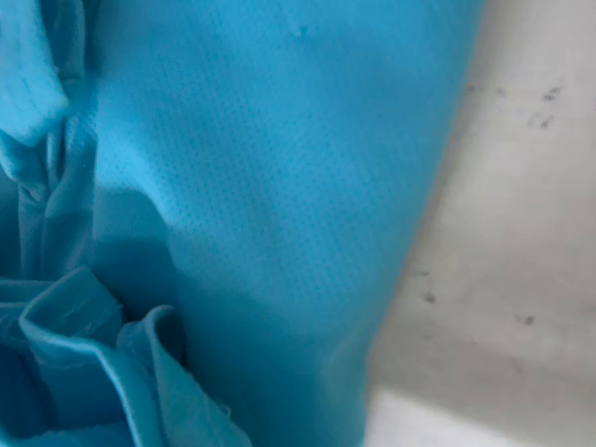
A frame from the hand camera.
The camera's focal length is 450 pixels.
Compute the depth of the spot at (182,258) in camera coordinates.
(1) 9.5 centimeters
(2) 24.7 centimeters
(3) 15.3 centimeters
1
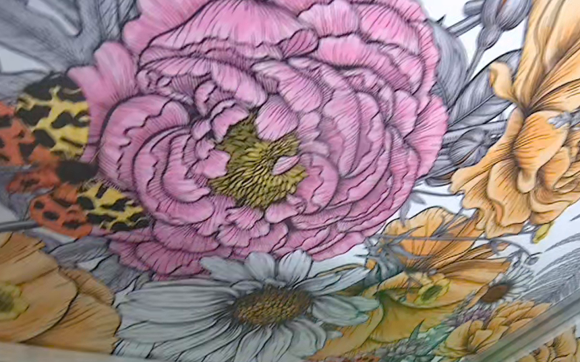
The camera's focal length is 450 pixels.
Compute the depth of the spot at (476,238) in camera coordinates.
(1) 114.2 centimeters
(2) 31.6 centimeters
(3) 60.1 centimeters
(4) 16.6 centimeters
3
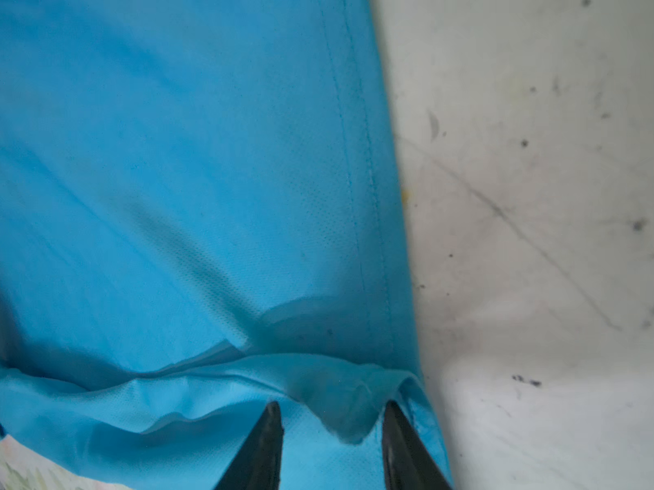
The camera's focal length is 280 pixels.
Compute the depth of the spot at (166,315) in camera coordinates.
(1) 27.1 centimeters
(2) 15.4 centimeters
2
